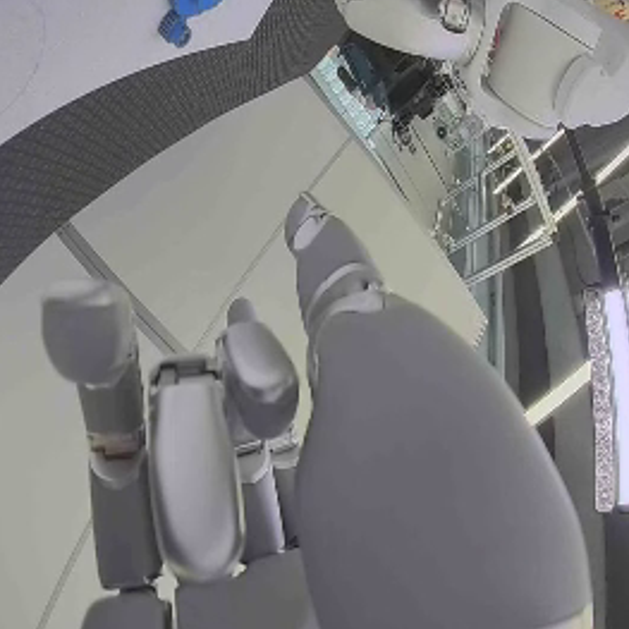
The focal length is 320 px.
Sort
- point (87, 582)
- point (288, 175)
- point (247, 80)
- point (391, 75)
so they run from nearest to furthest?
point (247, 80) → point (87, 582) → point (288, 175) → point (391, 75)

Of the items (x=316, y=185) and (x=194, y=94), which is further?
(x=316, y=185)

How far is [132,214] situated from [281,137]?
2.171ft

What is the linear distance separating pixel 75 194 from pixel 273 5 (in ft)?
0.92

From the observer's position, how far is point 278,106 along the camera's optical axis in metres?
1.32

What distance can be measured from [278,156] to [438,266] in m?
0.83

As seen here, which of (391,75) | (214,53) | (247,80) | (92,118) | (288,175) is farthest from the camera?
(391,75)

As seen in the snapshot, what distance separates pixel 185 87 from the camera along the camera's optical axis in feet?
1.09

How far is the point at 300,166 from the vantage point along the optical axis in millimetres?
1387

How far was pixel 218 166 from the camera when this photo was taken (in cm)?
119.1

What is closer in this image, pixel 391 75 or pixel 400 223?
pixel 400 223

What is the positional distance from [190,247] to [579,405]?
2673mm

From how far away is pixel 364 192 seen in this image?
144.4 cm

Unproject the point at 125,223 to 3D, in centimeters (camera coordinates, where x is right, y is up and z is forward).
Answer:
(-62.6, 25.0, 97.5)

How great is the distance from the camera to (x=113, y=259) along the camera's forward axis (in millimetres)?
941

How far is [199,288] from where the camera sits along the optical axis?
115.8 cm

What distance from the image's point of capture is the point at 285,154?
1347mm

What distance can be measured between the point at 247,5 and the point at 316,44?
1.189ft

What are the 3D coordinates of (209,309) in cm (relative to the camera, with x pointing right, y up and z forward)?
(-39.2, 1.8, 118.5)

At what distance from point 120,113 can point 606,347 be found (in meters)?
0.83

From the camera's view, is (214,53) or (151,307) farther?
(151,307)

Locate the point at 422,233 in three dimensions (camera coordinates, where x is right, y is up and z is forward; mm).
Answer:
(495, 310, 1451)

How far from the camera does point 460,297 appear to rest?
1479mm
